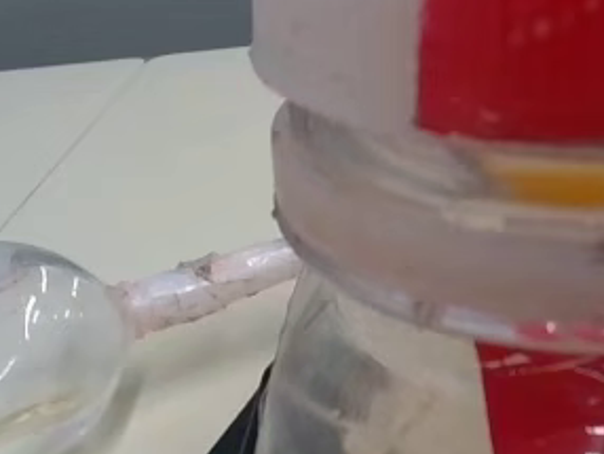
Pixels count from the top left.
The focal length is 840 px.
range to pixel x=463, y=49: 7.4 centimeters
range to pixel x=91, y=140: 44.6 centimeters
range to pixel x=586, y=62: 7.2 centimeters
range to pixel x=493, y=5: 7.3 centimeters
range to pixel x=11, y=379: 22.2 centimeters
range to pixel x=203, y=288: 23.3 centimeters
